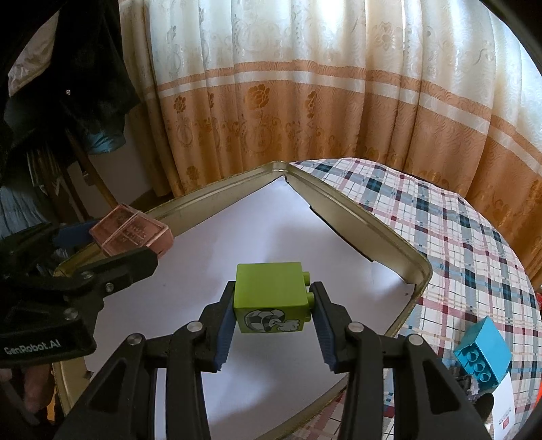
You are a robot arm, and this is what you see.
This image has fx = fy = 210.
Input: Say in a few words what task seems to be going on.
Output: Moving toy blocks with grippers
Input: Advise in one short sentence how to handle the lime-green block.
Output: Grip it firmly by two opposite sides and keep it level.
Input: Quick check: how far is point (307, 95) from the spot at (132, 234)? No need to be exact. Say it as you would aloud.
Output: Fifty centimetres
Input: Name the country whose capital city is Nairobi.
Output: Kenya
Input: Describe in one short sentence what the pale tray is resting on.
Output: The tray is on a table covered with a plaid cloth.
